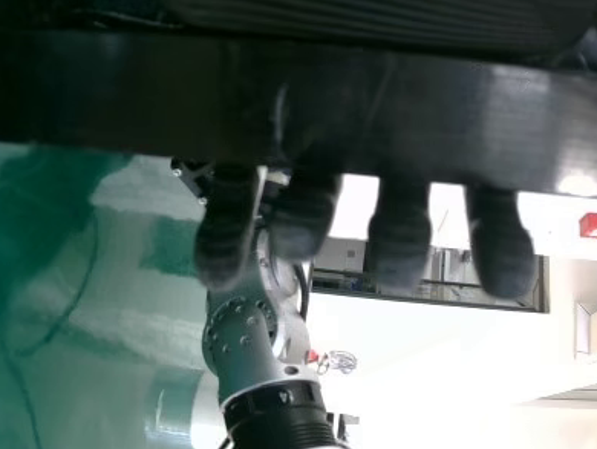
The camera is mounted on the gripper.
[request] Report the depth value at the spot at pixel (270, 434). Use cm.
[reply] 25.4
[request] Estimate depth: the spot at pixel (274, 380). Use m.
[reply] 0.260
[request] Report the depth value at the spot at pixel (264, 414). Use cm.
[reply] 25.6
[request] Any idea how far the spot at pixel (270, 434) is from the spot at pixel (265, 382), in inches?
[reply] 0.9
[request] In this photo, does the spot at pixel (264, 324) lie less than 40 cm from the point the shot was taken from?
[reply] Yes
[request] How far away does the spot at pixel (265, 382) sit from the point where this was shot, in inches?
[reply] 10.2
